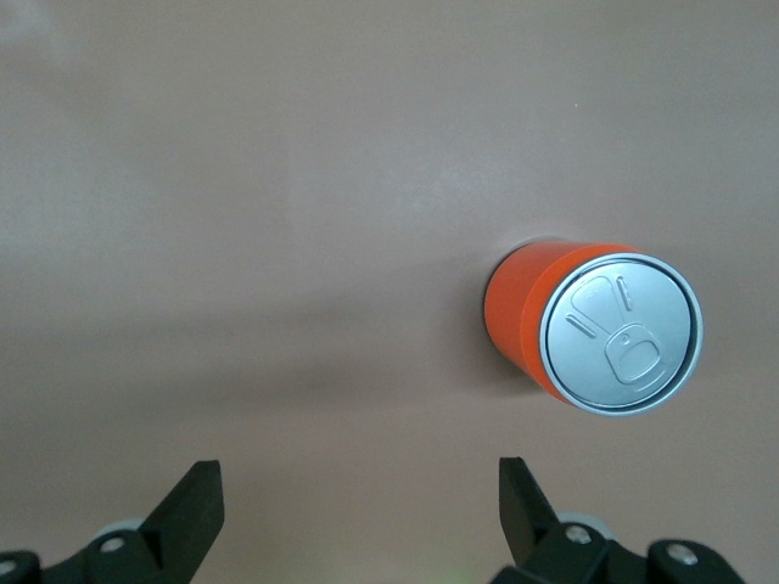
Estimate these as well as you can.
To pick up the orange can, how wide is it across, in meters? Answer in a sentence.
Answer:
Edge to edge, the orange can spans 0.164 m.
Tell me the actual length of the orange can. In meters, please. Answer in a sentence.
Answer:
The real-world length of the orange can comes to approximately 0.246 m.
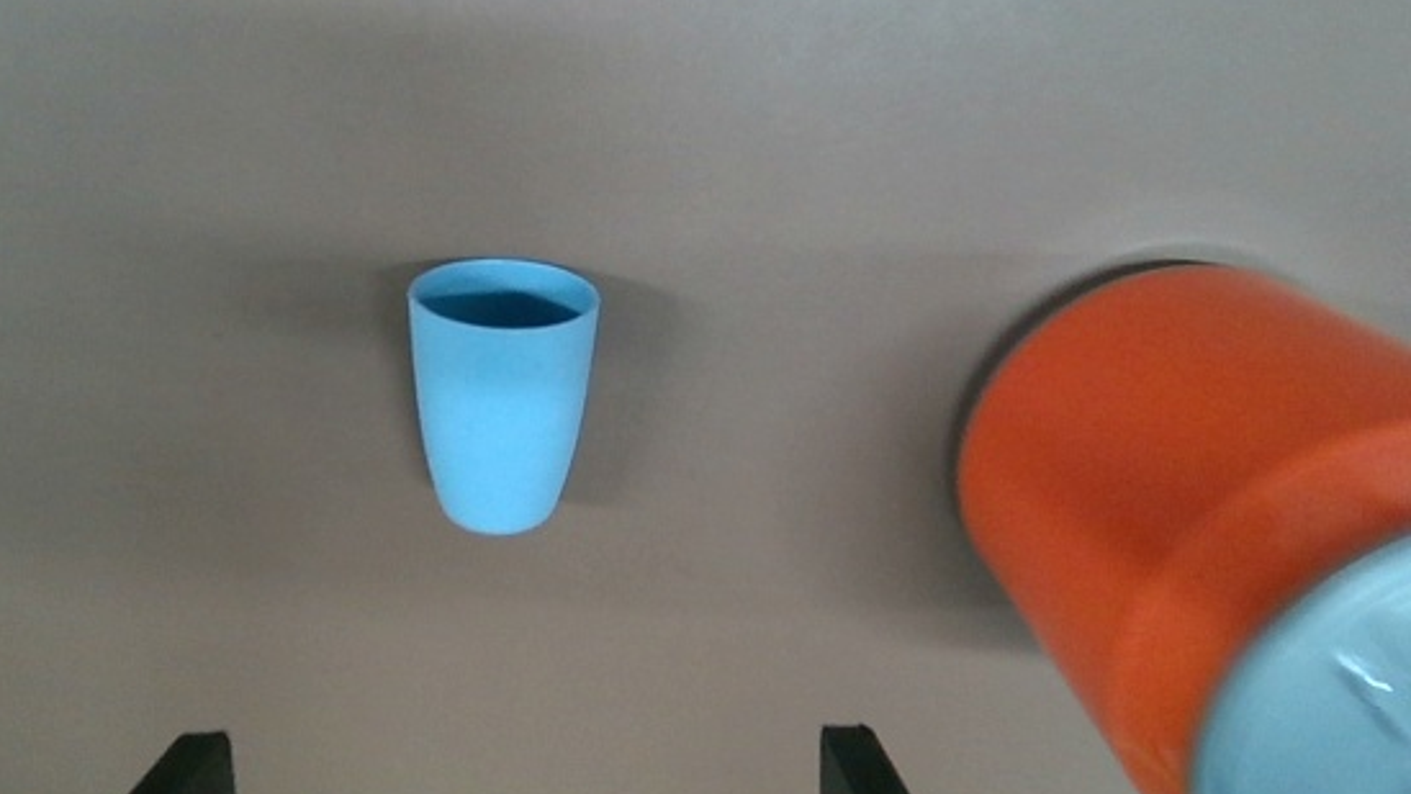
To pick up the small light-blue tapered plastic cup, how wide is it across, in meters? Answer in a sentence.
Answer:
Edge to edge, the small light-blue tapered plastic cup spans 0.070 m.
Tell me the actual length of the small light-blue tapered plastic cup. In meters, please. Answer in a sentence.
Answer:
The real-world length of the small light-blue tapered plastic cup comes to approximately 0.120 m.
